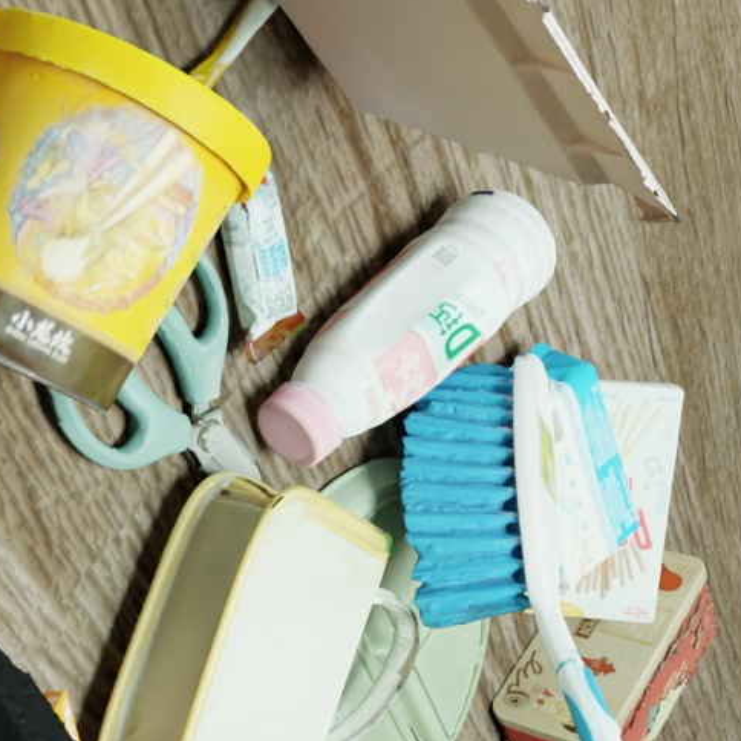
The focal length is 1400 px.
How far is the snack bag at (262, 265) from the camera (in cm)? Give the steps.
Endpoints: (271, 171), (252, 361)
Real size ≈ 9.0 cm
Size in the image = √((271 - 252)² + (361 - 171)²) = 191 px
Depth = focal length × real size / size in the image = 1400 × 9.0 / 191 = 66.0 cm
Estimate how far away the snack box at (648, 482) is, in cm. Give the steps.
Endpoints: (621, 380), (592, 619)
Real size ≈ 15.6 cm
Size in the image = √((621 - 592)² + (619 - 380)²) = 241 px
Depth = focal length × real size / size in the image = 1400 × 15.6 / 241 = 90.6 cm
